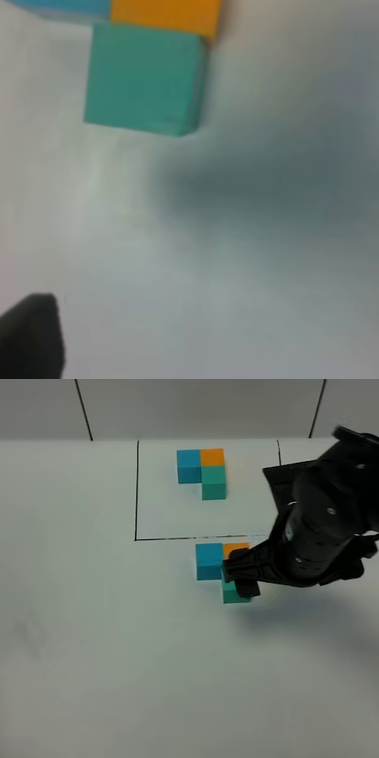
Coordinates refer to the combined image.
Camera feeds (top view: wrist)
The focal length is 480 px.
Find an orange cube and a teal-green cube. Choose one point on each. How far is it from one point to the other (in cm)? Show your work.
Orange cube: pixel (164, 16), depth: about 17.5 cm
Teal-green cube: pixel (144, 77), depth: about 17.8 cm
Gap in the image plane: about 2.3 cm
Depth gap = 17.8 - 17.5 = 0.3 cm
Total distance = sqrt(gap in the image plane^2 + depth gap^2) = sqrt(2.3^2 + 0.3^2) = 2.3 cm
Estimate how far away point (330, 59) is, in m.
0.214
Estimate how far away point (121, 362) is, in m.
0.236
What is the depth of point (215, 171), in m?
0.222
